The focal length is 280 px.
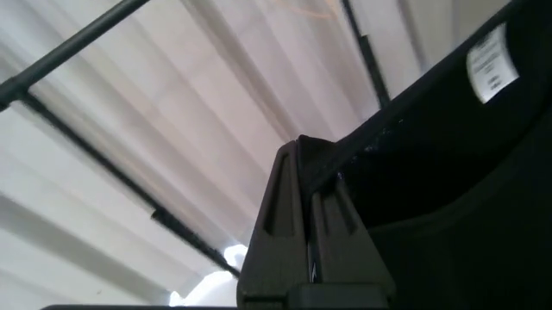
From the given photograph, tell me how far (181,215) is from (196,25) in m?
0.808

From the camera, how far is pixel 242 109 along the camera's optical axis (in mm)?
1193

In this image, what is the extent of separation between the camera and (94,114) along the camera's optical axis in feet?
3.296

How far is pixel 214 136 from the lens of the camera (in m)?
1.189

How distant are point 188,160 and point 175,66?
38.8 cm

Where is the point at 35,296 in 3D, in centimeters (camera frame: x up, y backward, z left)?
(-56.8, -114.1, 96.1)

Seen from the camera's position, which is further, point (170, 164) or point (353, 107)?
point (353, 107)

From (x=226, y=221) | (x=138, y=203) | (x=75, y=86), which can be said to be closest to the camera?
(x=75, y=86)

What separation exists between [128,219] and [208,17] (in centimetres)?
86.2

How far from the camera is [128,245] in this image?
1218 millimetres

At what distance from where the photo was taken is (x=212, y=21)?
3.380 feet

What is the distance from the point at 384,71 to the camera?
4.606 ft

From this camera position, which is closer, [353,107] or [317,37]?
[317,37]

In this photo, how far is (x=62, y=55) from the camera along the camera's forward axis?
20.47 inches

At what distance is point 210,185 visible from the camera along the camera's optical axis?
1.285 metres

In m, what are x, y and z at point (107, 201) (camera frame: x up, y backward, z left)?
(-0.176, -1.102, 0.648)

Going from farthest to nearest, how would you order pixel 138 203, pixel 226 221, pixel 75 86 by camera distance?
1. pixel 226 221
2. pixel 138 203
3. pixel 75 86

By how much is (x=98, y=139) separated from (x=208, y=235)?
0.656m

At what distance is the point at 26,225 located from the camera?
103.9cm

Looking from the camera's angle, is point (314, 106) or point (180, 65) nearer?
point (180, 65)

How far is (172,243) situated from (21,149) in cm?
66.1

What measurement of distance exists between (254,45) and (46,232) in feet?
3.564

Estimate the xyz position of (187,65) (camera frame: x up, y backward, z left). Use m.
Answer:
(0.345, -1.047, 0.316)
